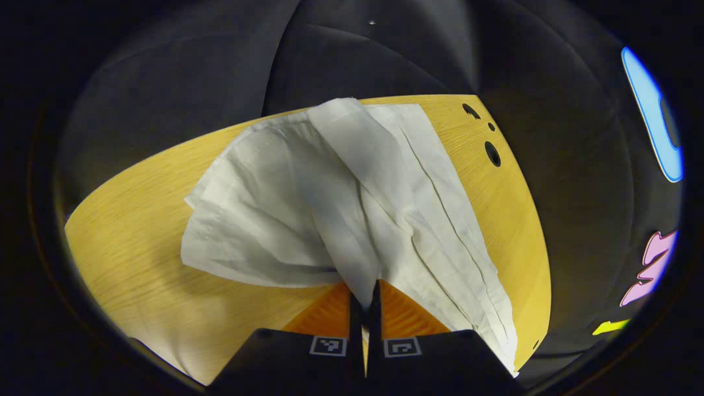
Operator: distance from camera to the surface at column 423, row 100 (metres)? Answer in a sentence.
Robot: The estimated depth of the surface at column 423, row 100 from the camera is 0.264 m.
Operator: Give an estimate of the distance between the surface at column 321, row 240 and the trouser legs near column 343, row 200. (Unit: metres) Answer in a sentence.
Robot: The direct distance between the surface at column 321, row 240 and the trouser legs near column 343, row 200 works out to 0.038 m.
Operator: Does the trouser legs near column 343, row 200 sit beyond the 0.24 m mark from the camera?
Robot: No
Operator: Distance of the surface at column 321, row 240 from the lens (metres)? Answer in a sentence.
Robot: The surface at column 321, row 240 has a depth from the camera of 0.141 m.
